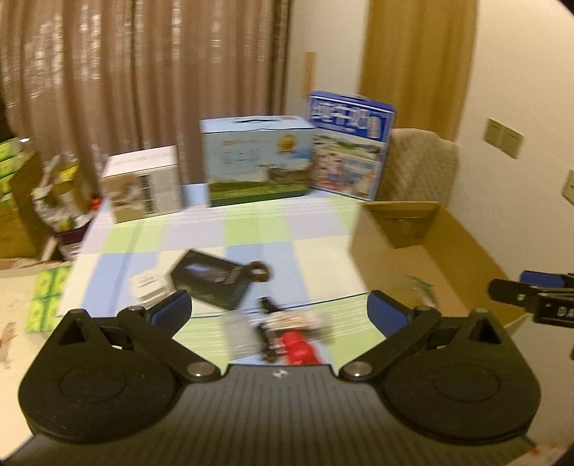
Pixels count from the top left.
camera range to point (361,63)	64.5cm
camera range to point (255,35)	115.4cm
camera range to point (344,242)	60.1cm
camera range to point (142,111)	122.0cm
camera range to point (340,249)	58.1cm
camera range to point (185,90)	127.7cm
